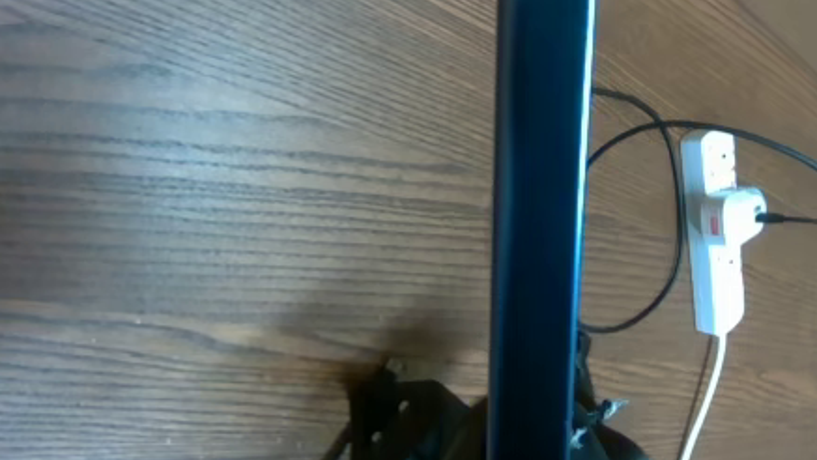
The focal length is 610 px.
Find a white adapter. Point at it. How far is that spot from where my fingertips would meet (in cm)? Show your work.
Where the fingertips would meet: at (494, 457), depth: about 9.5 cm
White adapter: at (726, 206), depth: about 54.6 cm
Ahead = object depth - fingertip depth = 54.6 - 9.5 = 45.1 cm
Right of the fingertips: about 20.4 cm
Down from the fingertips: about -6.5 cm
Total distance = sqrt(ahead^2 + right^2 + down^2) = sqrt(45.1^2 + 20.4^2 + (-6.5)^2) = 49.9 cm
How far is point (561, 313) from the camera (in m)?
0.068
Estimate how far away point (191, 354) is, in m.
0.312
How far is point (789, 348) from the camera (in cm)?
78.1
